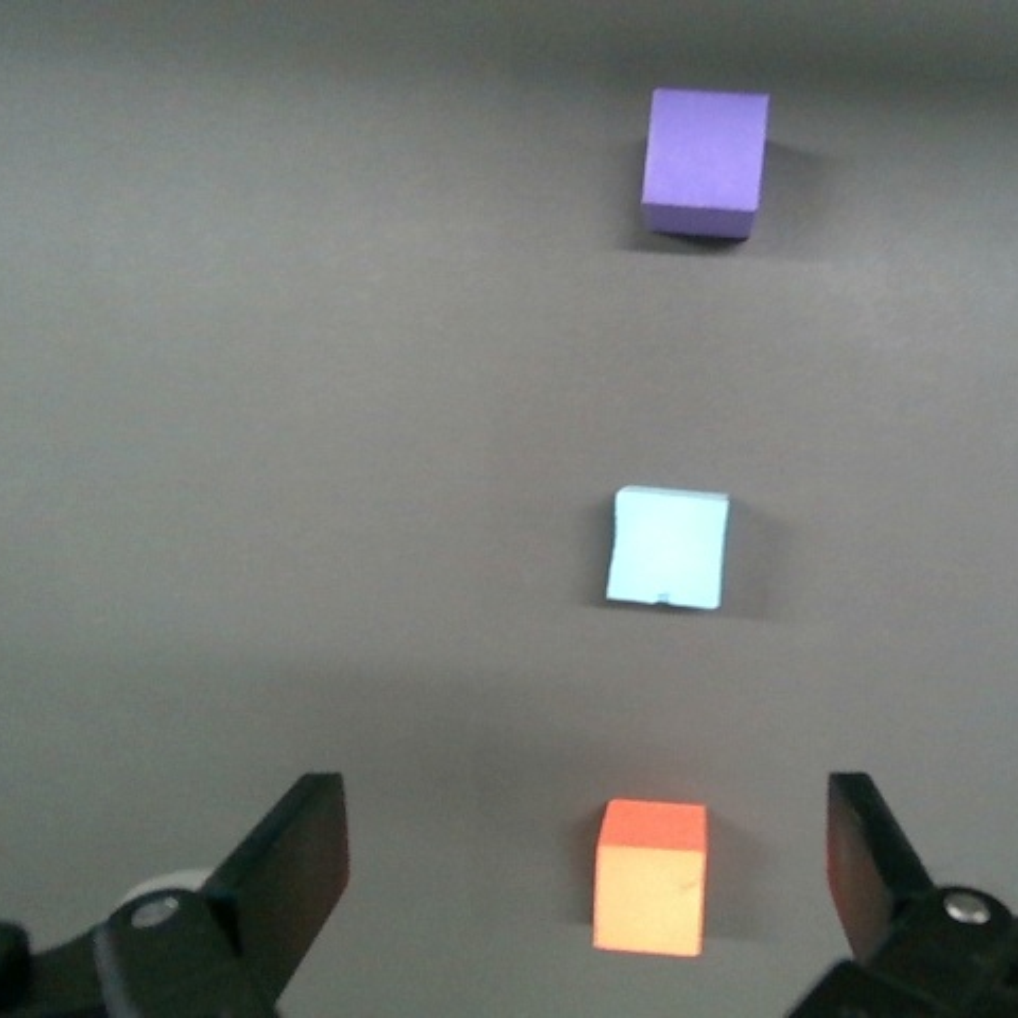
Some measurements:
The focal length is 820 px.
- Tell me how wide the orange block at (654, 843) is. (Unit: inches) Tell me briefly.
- Width-wise, the orange block at (654, 843) comes in at 2.5 inches.
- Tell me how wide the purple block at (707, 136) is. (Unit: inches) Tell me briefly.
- Width-wise, the purple block at (707, 136) comes in at 2.4 inches.
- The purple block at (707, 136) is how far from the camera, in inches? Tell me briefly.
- The purple block at (707, 136) lies at roughly 17.2 inches from the camera.
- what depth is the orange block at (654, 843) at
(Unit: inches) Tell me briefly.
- The orange block at (654, 843) lies at roughly 18.9 inches from the camera.
